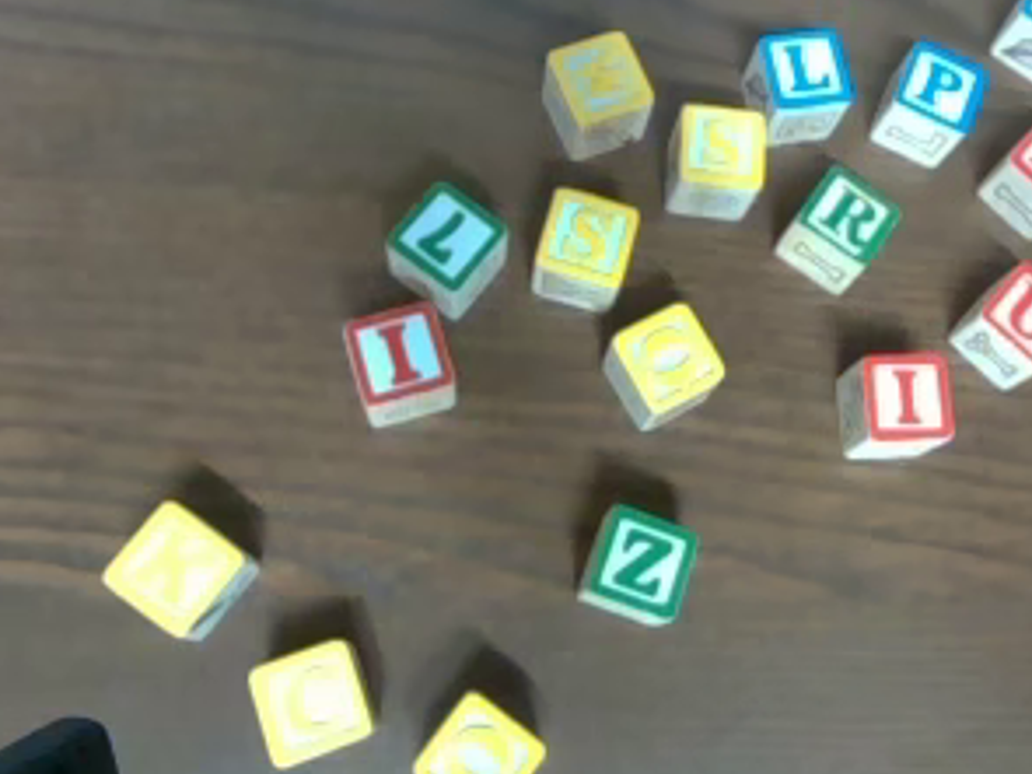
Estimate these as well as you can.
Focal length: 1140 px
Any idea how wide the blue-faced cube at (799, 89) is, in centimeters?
4.0 centimeters
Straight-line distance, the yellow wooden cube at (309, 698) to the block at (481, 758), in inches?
2.1 inches
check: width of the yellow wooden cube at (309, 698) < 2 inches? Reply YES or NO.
YES
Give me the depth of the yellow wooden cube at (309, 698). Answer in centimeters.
33.5 centimeters
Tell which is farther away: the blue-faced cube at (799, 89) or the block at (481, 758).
the blue-faced cube
